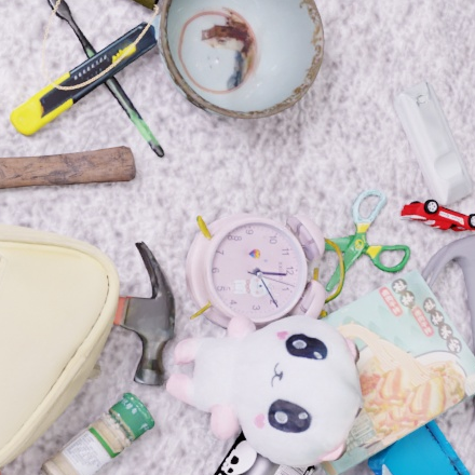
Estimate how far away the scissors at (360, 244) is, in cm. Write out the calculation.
Edge pixels: (325, 285), (410, 249)
Physical size across the view ≈ 9.7 cm
Size in the image = sqrt((410 - 325)^2 + (285 - 249)^2) = 92 px
Focal length ≈ 990 px
Depth = focal length * physical size / size in the image = 990 * 9.7 / 92 = 104.4 cm
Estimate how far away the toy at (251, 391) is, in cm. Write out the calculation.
Edge pixels: (167, 391), (362, 391)
Physical size across the view ≈ 17.8 cm
Size in the image = 362 - 167 = 195 px
Depth = focal length * physical size / size in the image = 990 * 17.8 / 195 = 90.4 cm
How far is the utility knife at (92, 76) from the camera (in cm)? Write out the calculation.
Edge pixels: (14, 128), (156, 33)
Physical size across the view ≈ 15.9 cm
Size in the image = sqrt((156 - 14)^2 + (128 - 33)^2) = 171 px
Depth = focal length * physical size / size in the image = 990 * 15.9 / 171 = 92.1 cm
